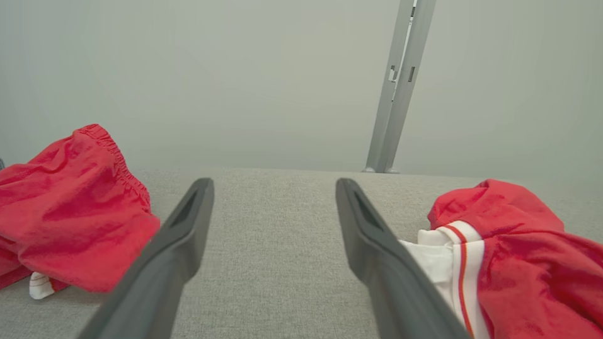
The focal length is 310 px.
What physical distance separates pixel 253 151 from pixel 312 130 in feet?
0.509

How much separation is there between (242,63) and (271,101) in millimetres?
106

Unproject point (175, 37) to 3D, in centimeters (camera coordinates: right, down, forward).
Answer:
(-26.7, -28.3, 62.8)

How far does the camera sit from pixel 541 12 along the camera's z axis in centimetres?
72.0

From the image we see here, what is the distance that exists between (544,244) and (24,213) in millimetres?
362

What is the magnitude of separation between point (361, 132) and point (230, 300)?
2.010 ft

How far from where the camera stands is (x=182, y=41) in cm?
63.4

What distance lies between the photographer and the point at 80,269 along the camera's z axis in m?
0.219

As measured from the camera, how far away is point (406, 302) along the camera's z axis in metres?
0.070

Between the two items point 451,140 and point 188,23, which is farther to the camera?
point 451,140

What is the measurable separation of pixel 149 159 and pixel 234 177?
40.5cm

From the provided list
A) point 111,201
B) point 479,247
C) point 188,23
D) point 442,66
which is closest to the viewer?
point 479,247

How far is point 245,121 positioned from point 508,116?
65.0 cm

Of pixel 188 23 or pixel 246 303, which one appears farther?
pixel 188 23

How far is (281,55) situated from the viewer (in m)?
0.679

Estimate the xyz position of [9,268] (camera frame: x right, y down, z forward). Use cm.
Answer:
(-23.8, 8.2, 21.7)

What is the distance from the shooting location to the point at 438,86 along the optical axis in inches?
30.17

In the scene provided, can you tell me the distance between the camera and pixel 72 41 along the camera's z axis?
0.594 metres

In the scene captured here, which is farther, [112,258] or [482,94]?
[482,94]

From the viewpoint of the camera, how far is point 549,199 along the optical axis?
49.3 centimetres

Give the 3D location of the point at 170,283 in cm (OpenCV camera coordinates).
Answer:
(-3.1, 2.7, 6.9)

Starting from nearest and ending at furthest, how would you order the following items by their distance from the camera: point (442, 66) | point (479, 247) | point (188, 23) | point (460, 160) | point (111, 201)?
point (479, 247) → point (111, 201) → point (188, 23) → point (442, 66) → point (460, 160)

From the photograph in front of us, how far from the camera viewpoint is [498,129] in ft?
2.736
